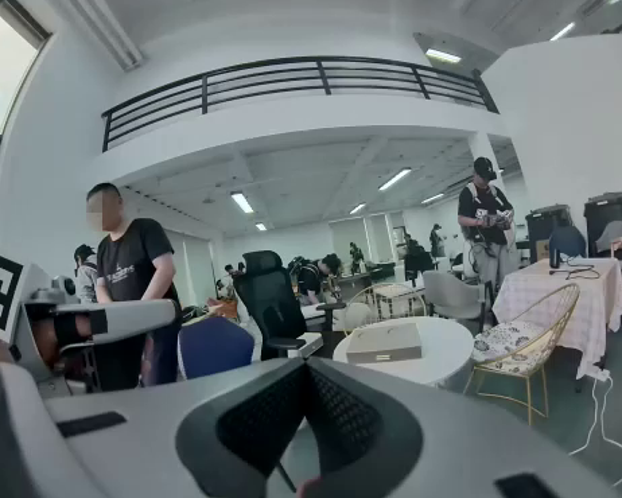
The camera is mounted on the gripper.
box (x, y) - x=385, y=342
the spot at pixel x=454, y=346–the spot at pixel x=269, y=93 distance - 292 cm
